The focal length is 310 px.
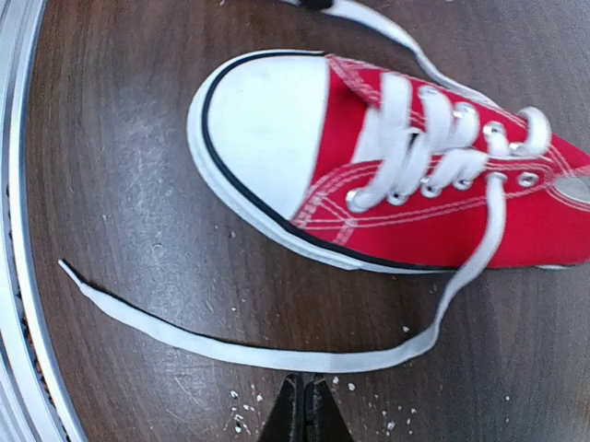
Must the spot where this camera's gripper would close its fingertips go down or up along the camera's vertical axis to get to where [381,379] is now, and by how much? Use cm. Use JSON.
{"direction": "down", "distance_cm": 3.2}

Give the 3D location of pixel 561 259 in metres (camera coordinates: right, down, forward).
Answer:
(0.139, 0.021, 0.124)

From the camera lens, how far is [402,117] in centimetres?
10.5

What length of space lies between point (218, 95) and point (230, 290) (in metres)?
0.088

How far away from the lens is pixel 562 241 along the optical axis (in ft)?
0.391

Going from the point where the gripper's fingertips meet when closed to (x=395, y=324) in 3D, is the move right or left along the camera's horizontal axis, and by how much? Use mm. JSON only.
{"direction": "right", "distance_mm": 48}

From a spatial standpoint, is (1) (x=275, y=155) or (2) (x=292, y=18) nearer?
(1) (x=275, y=155)

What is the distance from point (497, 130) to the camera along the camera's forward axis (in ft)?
0.341

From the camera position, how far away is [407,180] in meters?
0.112

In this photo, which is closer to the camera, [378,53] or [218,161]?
[218,161]

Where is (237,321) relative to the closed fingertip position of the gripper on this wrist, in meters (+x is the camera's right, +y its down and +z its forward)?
(-0.031, -0.005, 0.051)

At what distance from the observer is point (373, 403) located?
148mm

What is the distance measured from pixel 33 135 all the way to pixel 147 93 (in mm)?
80

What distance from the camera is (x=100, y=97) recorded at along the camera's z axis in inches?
5.52

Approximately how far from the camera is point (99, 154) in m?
0.139

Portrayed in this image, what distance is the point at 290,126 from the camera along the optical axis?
106 mm

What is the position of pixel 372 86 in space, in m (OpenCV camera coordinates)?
(0.027, -0.049, 0.105)

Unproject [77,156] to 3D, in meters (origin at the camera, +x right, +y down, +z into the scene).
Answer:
(-0.120, -0.034, 0.138)

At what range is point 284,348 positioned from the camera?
0.474 ft

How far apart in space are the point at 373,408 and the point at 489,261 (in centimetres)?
9.9

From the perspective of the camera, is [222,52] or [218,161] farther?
[222,52]

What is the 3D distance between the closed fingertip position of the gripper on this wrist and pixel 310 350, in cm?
5.5

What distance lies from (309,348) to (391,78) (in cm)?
12.6

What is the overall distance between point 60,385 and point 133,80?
18.2 cm
